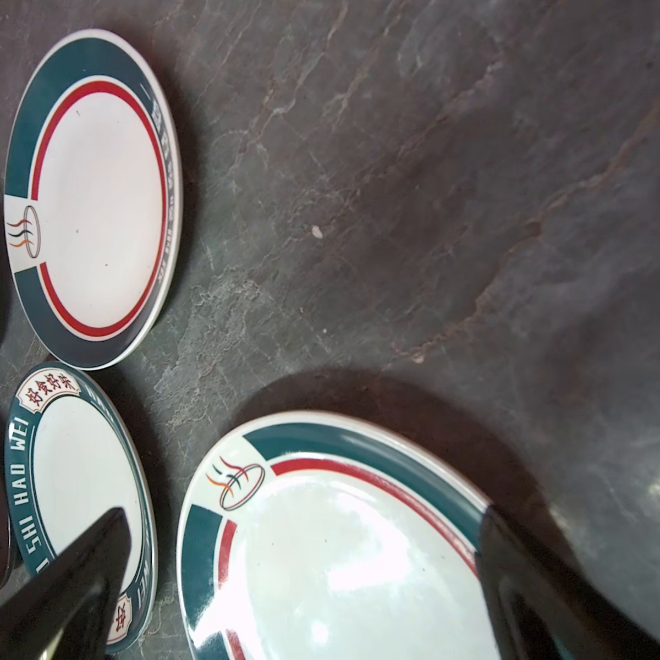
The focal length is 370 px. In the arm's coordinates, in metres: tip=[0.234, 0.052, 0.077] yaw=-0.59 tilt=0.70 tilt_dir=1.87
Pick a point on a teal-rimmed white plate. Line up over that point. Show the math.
Teal-rimmed white plate: at (328, 532)
Spot straight below the gripper: (371, 458)
Gap right in the image ≈ -0.025 m
Gap up in the image ≈ -0.041 m
Image right, in the arm's axes = (cos(yaw), sin(yaw)) = (cos(-0.59), sin(-0.59)) = (0.831, -0.556)
Image up, in the arm's axes = (-sin(yaw), cos(yaw)) = (0.556, 0.831)
Move = gap right × image right + gap up × image up = -0.025 × (0.831, -0.556) + (-0.041) × (0.556, 0.831) = (-0.044, -0.020) m
Goal = tip + move = (0.234, 0.052) + (-0.044, -0.020) = (0.190, 0.032) m
Distance to move = √((-0.044)² + (-0.020)²) = 0.048 m
Lined up already (within 0.02 m)? 0.048 ≥ 0.02, so no
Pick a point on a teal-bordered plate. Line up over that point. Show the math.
Teal-bordered plate: at (93, 184)
Spot straight below the gripper: (371, 458)
Gap right in the image ≈ -0.185 m
Gap up in the image ≈ 0.124 m
Image right, in the arm's axes = (cos(yaw), sin(yaw)) = (cos(-0.59), sin(-0.59)) = (0.831, -0.556)
Image up, in the arm's axes = (-sin(yaw), cos(yaw)) = (0.556, 0.831)
Move = gap right × image right + gap up × image up = -0.185 × (0.831, -0.556) + 0.124 × (0.556, 0.831) = (-0.085, 0.206) m
Goal = tip + move = (0.234, 0.052) + (-0.085, 0.206) = (0.149, 0.258) m
Distance to move = √((-0.085)² + 0.206²) = 0.223 m
Lined up already (within 0.02 m)? 0.223 ≥ 0.02, so no
